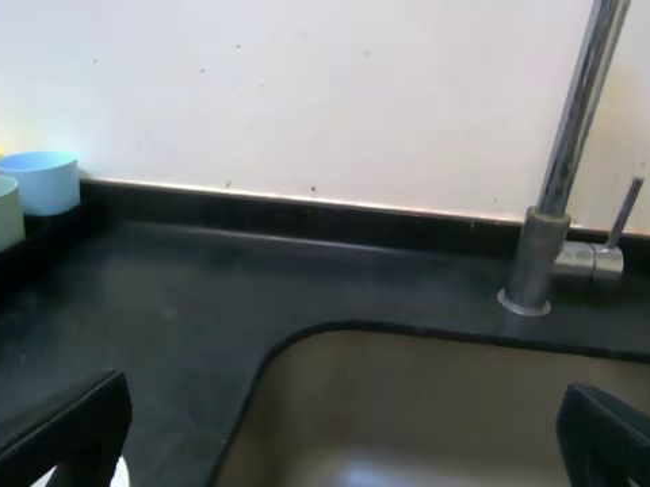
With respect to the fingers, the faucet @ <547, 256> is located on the right.
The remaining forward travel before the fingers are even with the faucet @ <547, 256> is 10 inches.
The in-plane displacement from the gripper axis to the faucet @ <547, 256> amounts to 7 inches right and 5 inches down.
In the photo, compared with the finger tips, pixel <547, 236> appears higher.
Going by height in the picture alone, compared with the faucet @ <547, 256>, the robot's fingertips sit lower.
